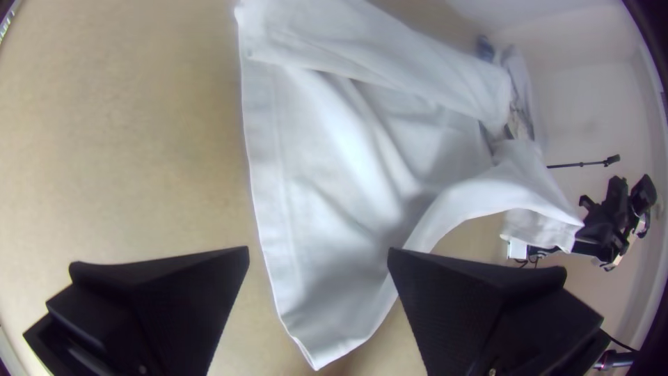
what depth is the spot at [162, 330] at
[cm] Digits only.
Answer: 4.5
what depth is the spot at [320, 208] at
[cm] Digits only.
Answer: 18.5
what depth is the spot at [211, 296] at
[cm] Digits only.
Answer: 7.3
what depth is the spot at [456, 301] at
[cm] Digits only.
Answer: 5.7
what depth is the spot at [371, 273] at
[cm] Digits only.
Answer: 20.9
